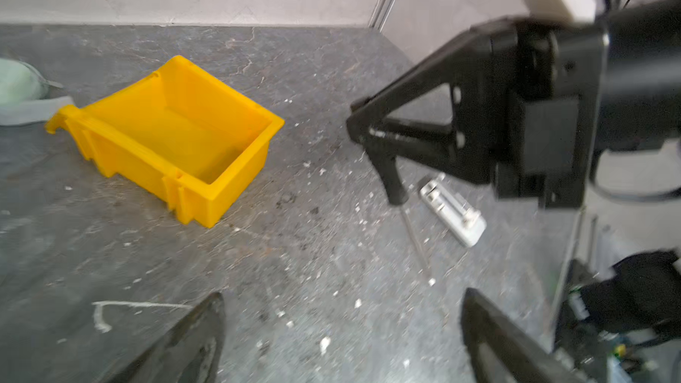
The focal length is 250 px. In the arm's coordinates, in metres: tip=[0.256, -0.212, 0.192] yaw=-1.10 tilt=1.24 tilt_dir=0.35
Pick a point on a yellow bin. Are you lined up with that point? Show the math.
Yellow bin: pixel (177, 132)
Where the gripper would land, going straight down: (272, 373)
Offset right in the image ≈ -0.160 m
Offset up in the image ≈ 0.221 m
Image right, in the arm's axes = (cos(yaw), sin(yaw)) = (cos(-1.10), sin(-1.10)) = (0.454, -0.891)
Image up, in the arm's axes = (-sin(yaw), cos(yaw)) = (0.891, 0.454)
Move = offset right · image right + offset up · image up = -0.160 · (0.454, -0.891) + 0.221 · (0.891, 0.454) = (0.124, 0.243) m
Goal = tip + move = (0.256, -0.212) + (0.124, 0.243) = (0.380, 0.031) m
Length of the move = √(0.124² + 0.243²) = 0.273 m
Lined up (within 0.02 m)? 0.273 ≥ 0.02, so no
